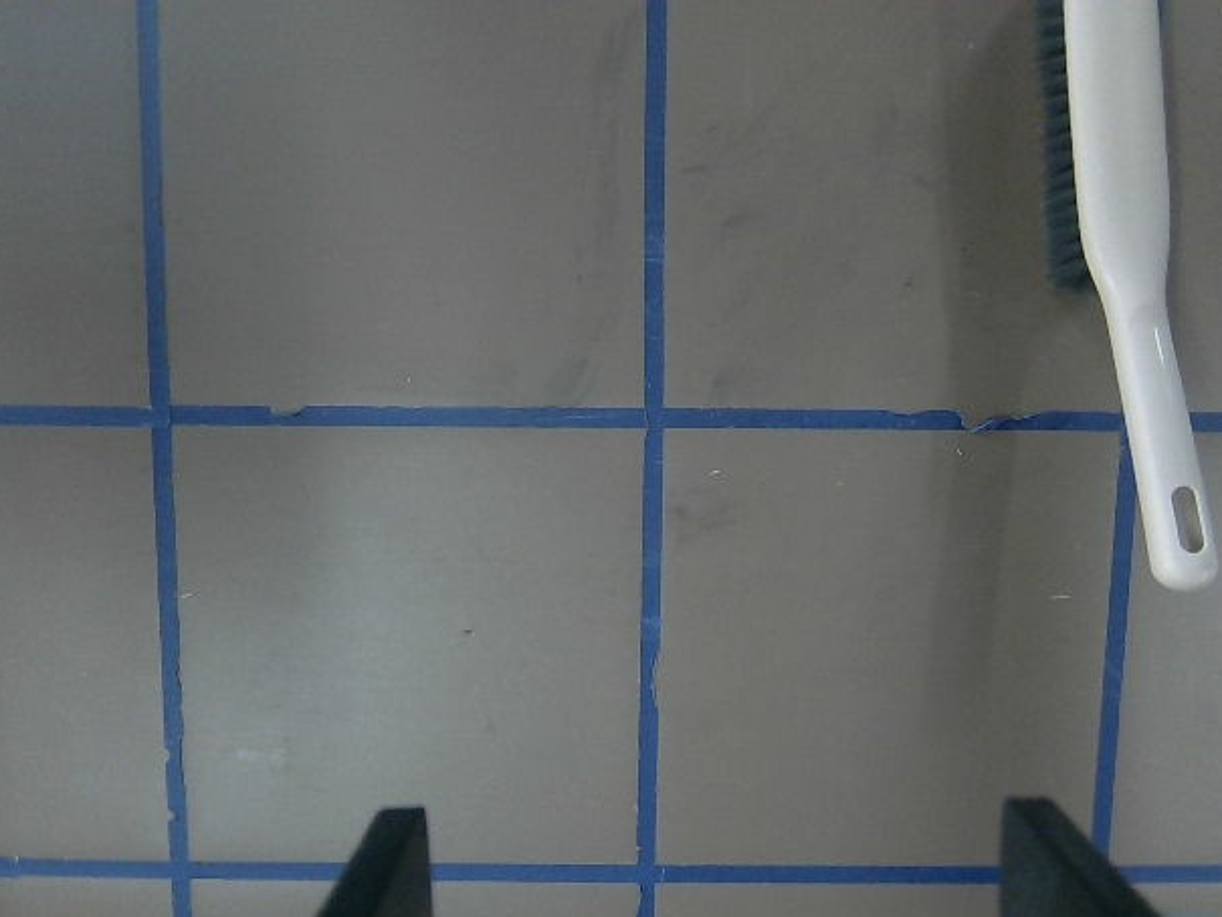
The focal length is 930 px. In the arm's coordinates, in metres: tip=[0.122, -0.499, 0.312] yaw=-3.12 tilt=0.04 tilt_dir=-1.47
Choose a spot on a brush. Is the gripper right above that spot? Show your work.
Brush: at (1119, 243)
Spot straight below the gripper: (668, 568)
Gap right in the image ≈ 0.196 m
Gap up in the image ≈ 0.149 m
Image right, in the arm's axes = (cos(yaw), sin(yaw)) = (cos(-3.12), sin(-3.12)) = (-1.000, -0.022)
Image up, in the arm's axes = (-sin(yaw), cos(yaw)) = (0.022, -1.000)
Move = gap right · image right + gap up · image up = 0.196 · (-1.000, -0.022) + 0.149 · (0.022, -1.000) = (-0.193, -0.153) m
New position = tip + move = (0.122, -0.499) + (-0.193, -0.153) = (-0.071, -0.652) m
Length of the move = √((-0.193)² + (-0.153)²) = 0.246 m
Lined up (within 0.02 m)? 0.246 ≥ 0.02, so no
